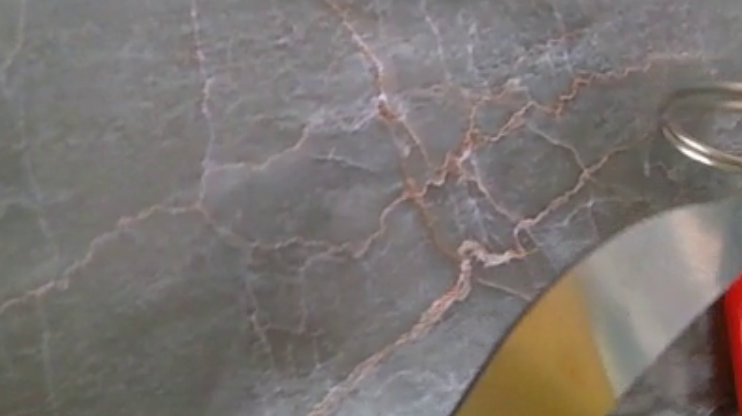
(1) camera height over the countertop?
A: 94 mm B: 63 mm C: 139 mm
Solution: A
